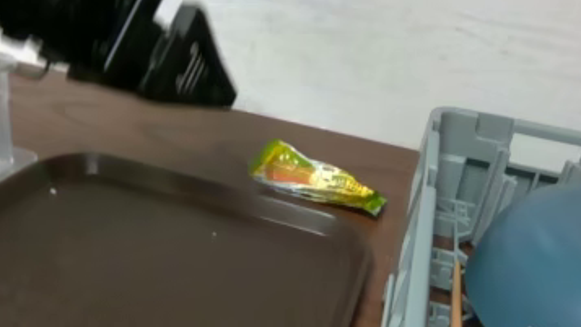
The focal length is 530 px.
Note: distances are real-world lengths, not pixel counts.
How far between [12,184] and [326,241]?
261 millimetres

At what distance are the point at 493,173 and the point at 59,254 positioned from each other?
357 mm

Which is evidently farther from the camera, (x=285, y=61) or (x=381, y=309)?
(x=285, y=61)

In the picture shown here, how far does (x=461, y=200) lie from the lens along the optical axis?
0.477 meters

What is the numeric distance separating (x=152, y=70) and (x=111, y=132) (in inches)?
10.77

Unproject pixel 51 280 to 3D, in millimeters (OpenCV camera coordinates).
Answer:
(-161, 79, 352)

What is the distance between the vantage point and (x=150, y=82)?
31.4cm

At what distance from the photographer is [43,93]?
0.636m

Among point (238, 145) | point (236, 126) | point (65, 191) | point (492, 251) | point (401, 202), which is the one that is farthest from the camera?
point (236, 126)

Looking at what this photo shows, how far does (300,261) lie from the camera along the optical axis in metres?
0.402

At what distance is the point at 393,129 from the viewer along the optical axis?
0.619 metres

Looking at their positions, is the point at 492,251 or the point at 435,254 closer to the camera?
the point at 492,251

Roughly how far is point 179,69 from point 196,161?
215mm

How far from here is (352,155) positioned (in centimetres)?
58.6

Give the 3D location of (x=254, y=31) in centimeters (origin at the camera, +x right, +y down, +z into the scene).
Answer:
(-4.1, -15.2, 62.2)

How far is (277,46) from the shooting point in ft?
2.038

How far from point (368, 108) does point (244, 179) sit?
0.624ft

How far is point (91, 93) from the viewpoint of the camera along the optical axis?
0.654 meters

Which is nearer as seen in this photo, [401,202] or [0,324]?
[0,324]

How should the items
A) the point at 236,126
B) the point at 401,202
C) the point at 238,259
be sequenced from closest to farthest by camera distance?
the point at 238,259 < the point at 401,202 < the point at 236,126

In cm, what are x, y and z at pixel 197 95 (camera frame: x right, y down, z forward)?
(-6.0, -4.4, 34.7)

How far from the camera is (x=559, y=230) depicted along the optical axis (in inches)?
11.35

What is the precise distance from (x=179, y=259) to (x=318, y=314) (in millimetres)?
111
